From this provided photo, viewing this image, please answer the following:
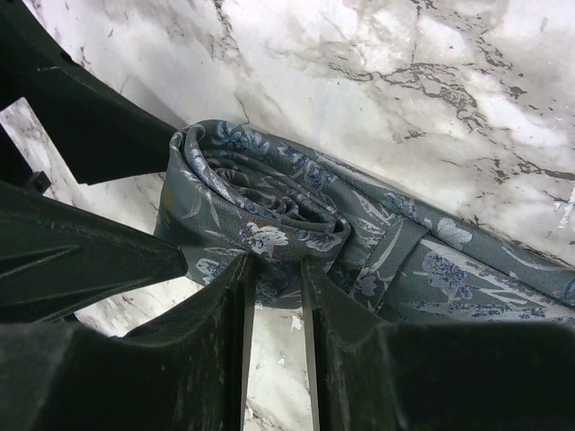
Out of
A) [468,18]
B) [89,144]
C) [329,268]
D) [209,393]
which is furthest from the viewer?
[89,144]

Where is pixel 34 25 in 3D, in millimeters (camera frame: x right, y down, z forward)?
(-119, -90, 163)

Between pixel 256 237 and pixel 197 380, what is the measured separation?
76mm

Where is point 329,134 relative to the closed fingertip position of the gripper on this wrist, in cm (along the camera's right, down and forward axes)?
(2.3, -5.7, 1.0)

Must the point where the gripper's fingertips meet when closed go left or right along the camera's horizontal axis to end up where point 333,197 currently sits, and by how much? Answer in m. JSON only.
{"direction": "right", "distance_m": 0.025}

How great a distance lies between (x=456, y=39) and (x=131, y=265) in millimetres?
143

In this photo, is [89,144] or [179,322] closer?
[179,322]

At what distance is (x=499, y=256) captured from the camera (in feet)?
0.420

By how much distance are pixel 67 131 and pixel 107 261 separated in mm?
98

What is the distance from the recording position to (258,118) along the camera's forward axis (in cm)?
17.8

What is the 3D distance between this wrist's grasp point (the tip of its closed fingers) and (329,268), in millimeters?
24

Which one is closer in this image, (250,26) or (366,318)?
(366,318)

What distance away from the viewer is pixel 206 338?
70 millimetres

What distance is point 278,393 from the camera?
0.203 meters

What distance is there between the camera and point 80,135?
18.1 centimetres

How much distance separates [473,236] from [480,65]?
62 mm

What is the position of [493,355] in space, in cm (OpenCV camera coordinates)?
(1.8, 1.2, 3.1)

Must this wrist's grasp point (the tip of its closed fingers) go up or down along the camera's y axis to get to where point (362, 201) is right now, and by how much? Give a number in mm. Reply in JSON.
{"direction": "up", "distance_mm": 26}

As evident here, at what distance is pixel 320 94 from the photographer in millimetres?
158

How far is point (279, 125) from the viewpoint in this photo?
0.172 m

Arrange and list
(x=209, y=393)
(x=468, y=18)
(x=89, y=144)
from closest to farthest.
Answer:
1. (x=209, y=393)
2. (x=468, y=18)
3. (x=89, y=144)

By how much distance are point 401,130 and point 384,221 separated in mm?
37

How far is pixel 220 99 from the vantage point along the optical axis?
0.189m

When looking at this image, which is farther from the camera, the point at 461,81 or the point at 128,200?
the point at 128,200

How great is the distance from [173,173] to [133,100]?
0.393 ft

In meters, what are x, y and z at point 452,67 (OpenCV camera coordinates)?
(0.060, -0.055, 0.129)

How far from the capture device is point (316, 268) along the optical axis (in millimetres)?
124
